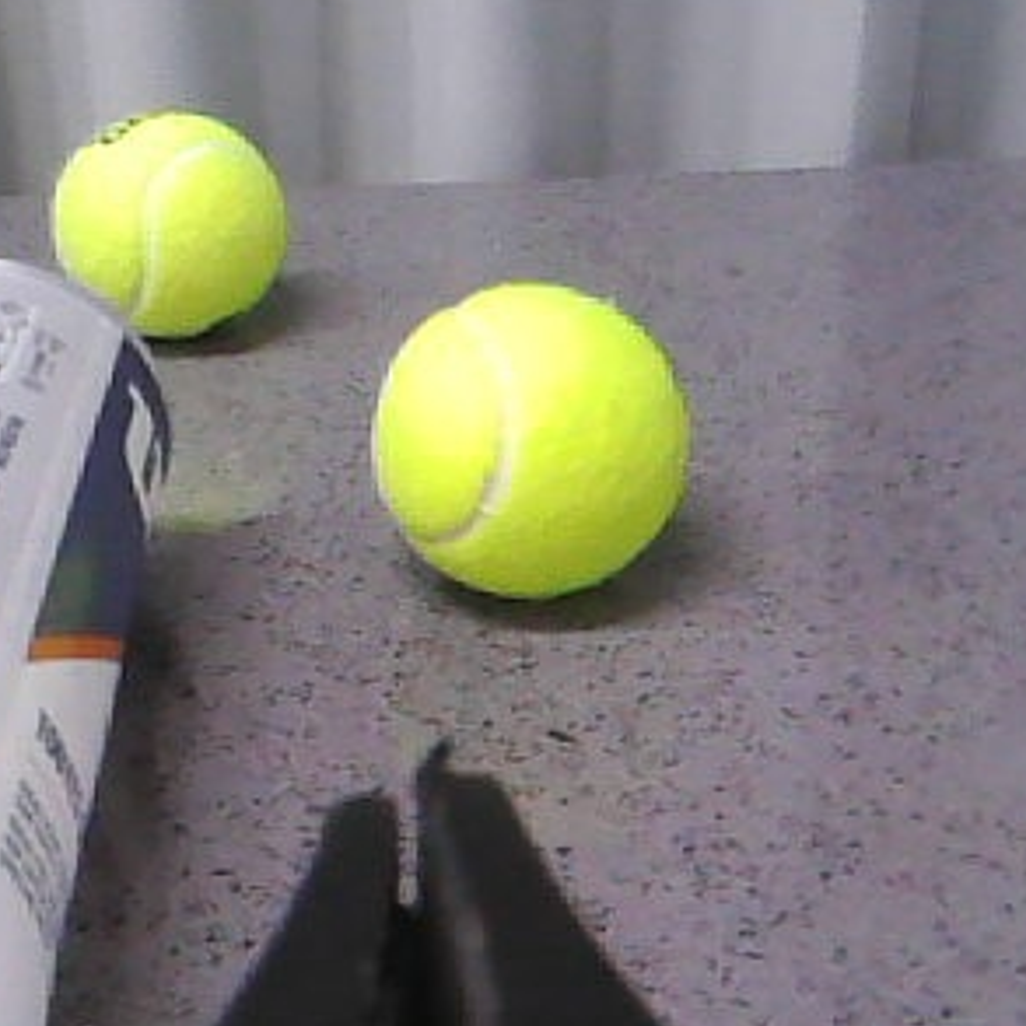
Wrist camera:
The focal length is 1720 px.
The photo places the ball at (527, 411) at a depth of 14 inches.
